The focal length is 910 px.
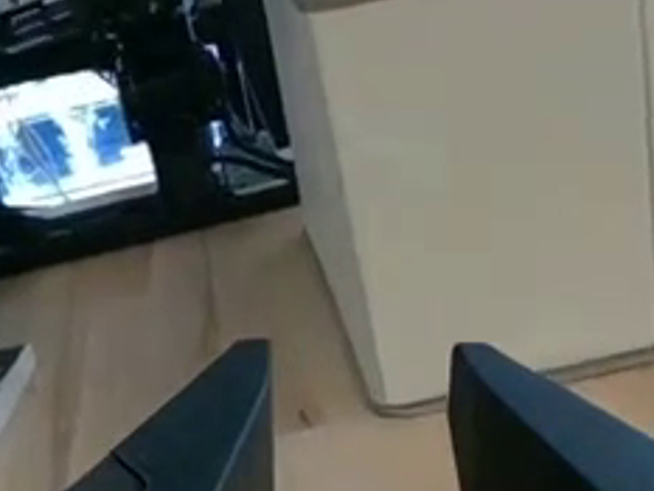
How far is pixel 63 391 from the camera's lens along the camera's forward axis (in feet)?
1.779

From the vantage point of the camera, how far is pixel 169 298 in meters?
0.647

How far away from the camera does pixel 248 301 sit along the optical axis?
61.3 cm

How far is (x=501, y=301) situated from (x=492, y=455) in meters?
0.374

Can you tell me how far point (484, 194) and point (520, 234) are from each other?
1.16 inches

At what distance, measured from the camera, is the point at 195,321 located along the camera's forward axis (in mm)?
602

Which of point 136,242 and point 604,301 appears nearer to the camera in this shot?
point 604,301

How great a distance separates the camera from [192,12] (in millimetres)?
688

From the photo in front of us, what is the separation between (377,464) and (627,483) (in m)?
0.355

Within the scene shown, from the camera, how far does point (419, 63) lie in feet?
1.326

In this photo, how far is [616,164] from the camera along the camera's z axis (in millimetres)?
445

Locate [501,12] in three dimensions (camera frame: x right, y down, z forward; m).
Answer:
(0.077, -0.104, 0.405)

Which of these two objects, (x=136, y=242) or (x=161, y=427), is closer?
(x=161, y=427)

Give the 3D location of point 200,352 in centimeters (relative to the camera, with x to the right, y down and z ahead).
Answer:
(-7.8, 6.5, 55.5)

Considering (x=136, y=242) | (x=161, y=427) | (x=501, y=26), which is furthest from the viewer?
(x=136, y=242)

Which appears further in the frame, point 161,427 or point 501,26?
point 501,26

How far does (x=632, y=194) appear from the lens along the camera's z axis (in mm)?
452

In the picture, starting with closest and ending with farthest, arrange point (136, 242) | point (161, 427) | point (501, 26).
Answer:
point (161, 427)
point (501, 26)
point (136, 242)

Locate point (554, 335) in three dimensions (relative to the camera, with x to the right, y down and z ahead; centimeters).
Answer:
(11.5, 4.6, 46.9)

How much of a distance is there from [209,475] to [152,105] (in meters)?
0.672

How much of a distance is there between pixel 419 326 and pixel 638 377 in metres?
0.107

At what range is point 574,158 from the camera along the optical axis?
17.31 inches

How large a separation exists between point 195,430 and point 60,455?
42.7cm
